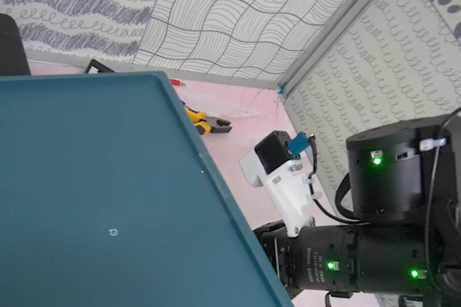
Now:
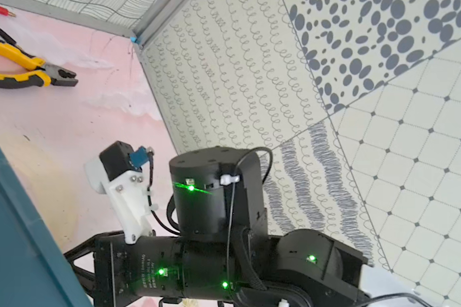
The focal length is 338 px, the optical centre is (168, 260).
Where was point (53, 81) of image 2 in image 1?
[212, 129]
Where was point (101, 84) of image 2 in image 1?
[251, 129]
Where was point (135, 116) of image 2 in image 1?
hidden
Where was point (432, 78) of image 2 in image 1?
out of view
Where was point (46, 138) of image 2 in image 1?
hidden
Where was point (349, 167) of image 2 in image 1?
out of view
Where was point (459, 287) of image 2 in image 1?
out of view
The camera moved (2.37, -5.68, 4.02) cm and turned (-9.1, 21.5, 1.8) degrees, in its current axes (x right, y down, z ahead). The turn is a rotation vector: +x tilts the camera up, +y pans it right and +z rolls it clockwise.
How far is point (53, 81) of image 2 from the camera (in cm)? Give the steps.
Match in image 1: (212, 129)
Lens distortion: small, but non-square pixels can throw off triangulation
Estimated depth ≈ 49.3 cm
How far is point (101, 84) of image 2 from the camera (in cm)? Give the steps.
Match in image 1: (251, 129)
Lens distortion: small, but non-square pixels can throw off triangulation
Estimated depth ≈ 57.9 cm
